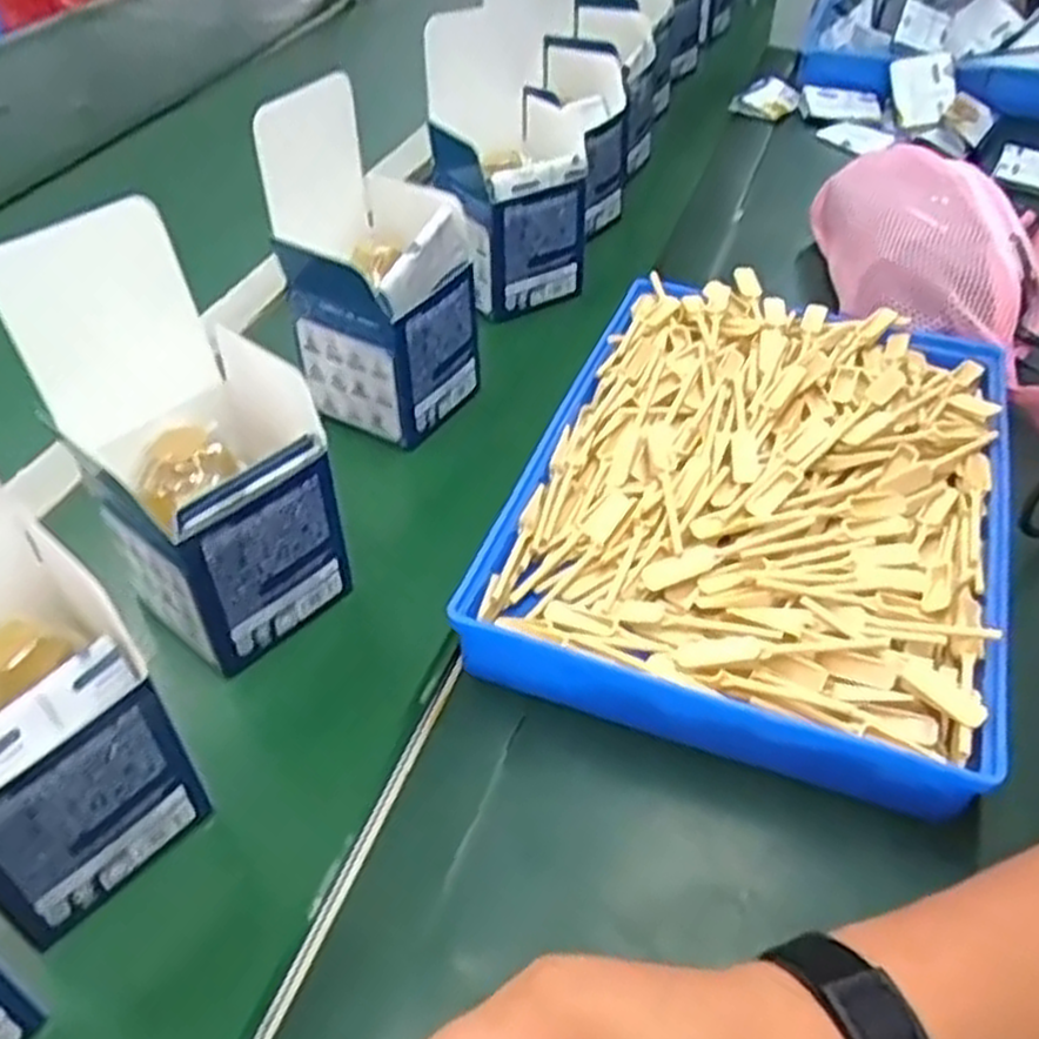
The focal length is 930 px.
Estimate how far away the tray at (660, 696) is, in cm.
49.0
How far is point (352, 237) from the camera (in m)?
0.492
